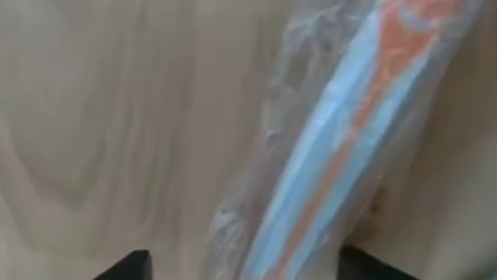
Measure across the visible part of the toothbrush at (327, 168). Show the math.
Real size ~ 1.5 cm
Endpoints: (294, 150), (356, 184)
Size in the image = sqrt((356 - 294)**2 + (184 - 150)**2) = 71 px
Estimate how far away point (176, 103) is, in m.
0.099
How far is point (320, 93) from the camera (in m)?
0.091
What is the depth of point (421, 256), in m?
0.108
